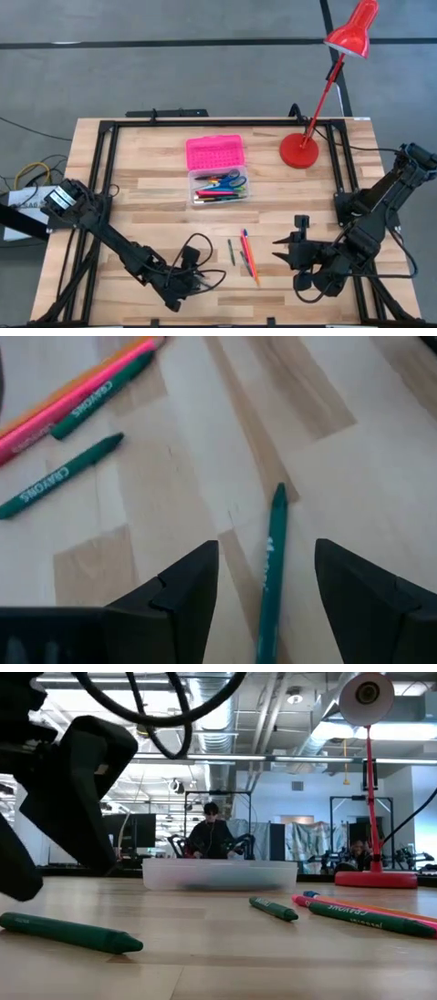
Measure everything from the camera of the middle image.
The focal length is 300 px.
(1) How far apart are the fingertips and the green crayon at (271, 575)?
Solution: I estimate 0.8 inches.
